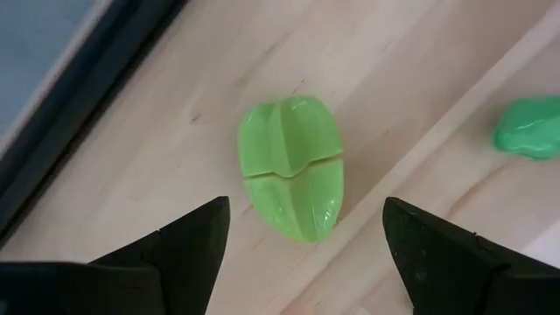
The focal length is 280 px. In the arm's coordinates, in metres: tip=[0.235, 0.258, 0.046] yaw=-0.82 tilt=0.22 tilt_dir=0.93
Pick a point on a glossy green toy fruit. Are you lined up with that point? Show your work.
Glossy green toy fruit: pixel (290, 144)
Spot straight below the gripper: (306, 197)
Error right in the picture ≈ -0.006 m
Error up in the picture ≈ 0.024 m
Picture right, in the arm's axes = (cos(yaw), sin(yaw)) = (cos(-0.82), sin(-0.82)) = (0.682, -0.731)
Picture up, in the arm's axes = (-sin(yaw), cos(yaw)) = (0.731, 0.682)
Move = error right * picture right + error up * picture up = -0.006 * (0.682, -0.731) + 0.024 * (0.731, 0.682) = (0.013, 0.021) m
Goal = tip + move = (0.235, 0.258) + (0.013, 0.021) = (0.248, 0.279) m
Length of the move = sqrt(0.013^2 + 0.021^2) = 0.025 m
Lined up (within 0.02 m)? 0.025 >= 0.02, so no
